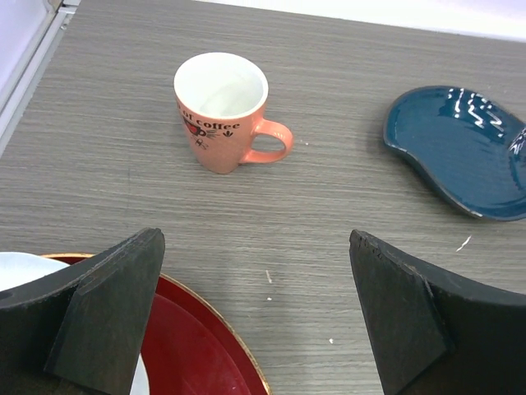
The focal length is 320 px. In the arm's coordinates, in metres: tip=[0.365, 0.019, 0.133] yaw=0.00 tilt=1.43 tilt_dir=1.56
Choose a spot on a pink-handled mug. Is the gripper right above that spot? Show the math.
Pink-handled mug: at (222, 90)
Going straight down, the gripper lands at: (243, 302)
Offset right in the image: about -0.024 m
Offset up in the image: about 0.140 m
Image right, in the arm's axes = (cos(yaw), sin(yaw)) = (cos(0.00), sin(0.00)) = (1.000, 0.000)
Image up, in the arm's axes = (-sin(yaw), cos(yaw)) = (0.000, 1.000)
Move = offset right * image right + offset up * image up = -0.024 * (1.000, 0.000) + 0.140 * (0.000, 1.000) = (-0.024, 0.140) m
Target = tip + move = (0.365, 0.019) + (-0.024, 0.140) = (0.341, 0.159) m
Distance to move = sqrt((-0.024)^2 + 0.140^2) = 0.142 m
Lined up (within 0.02 m)? 0.142 >= 0.02, so no
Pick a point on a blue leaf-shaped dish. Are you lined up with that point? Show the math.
Blue leaf-shaped dish: at (461, 140)
Going straight down, the gripper lands at: (243, 302)
Offset right in the image: about 0.227 m
Offset up in the image: about 0.169 m
Image right, in the arm's axes = (cos(yaw), sin(yaw)) = (cos(0.00), sin(0.00)) = (1.000, 0.000)
Image up, in the arm's axes = (-sin(yaw), cos(yaw)) = (0.000, 1.000)
Move = offset right * image right + offset up * image up = 0.227 * (1.000, 0.000) + 0.169 * (0.000, 1.000) = (0.227, 0.169) m
Target = tip + move = (0.365, 0.019) + (0.227, 0.169) = (0.592, 0.188) m
Distance to move = sqrt(0.227^2 + 0.169^2) = 0.283 m
Lined up (within 0.02 m)? 0.283 >= 0.02, so no
